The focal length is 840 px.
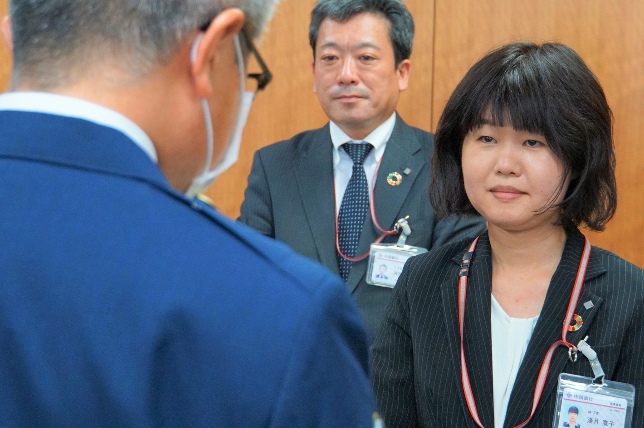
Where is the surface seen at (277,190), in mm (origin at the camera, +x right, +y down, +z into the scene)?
(-151, -78, 2841)

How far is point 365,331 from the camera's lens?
75 cm

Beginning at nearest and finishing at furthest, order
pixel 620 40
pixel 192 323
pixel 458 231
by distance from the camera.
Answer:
1. pixel 192 323
2. pixel 458 231
3. pixel 620 40

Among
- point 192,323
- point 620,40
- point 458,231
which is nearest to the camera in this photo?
point 192,323

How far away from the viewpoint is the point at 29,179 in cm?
72

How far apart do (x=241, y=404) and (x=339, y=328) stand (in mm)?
104

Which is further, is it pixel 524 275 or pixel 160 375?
pixel 524 275

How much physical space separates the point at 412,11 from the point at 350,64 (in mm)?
872

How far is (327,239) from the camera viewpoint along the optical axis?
2.73m

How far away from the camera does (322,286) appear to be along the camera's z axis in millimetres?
695

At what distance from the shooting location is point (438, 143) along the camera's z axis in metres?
1.91

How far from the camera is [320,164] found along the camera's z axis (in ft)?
9.44

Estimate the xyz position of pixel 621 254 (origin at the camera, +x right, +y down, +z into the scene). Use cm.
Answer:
(125, 17, 345)

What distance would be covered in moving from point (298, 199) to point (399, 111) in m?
1.04

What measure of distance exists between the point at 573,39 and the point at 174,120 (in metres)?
3.04

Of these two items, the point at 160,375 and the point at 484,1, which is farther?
the point at 484,1

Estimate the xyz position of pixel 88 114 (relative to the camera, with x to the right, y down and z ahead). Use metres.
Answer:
(-0.21, -0.09, 0.75)

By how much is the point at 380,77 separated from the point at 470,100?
1.17 metres

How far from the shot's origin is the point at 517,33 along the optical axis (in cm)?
354

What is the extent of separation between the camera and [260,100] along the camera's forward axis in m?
3.79

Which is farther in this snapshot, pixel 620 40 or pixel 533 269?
pixel 620 40

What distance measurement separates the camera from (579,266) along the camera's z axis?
1722mm

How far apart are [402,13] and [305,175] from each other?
2.36ft
